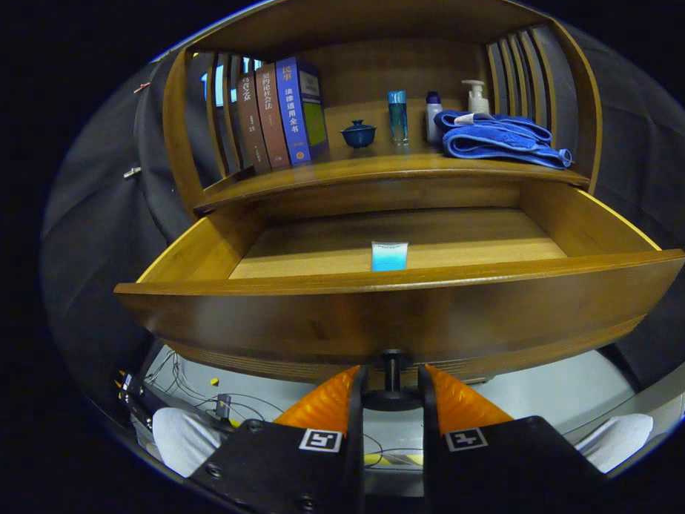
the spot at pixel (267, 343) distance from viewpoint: 144 millimeters
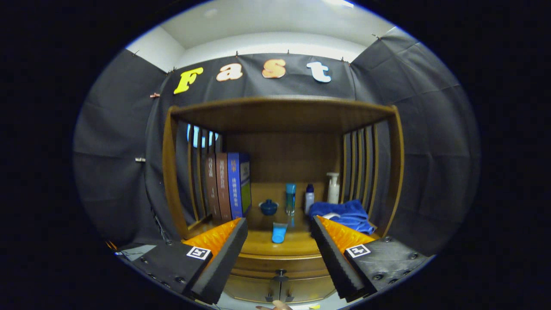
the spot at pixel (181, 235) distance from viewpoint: 252 millimeters
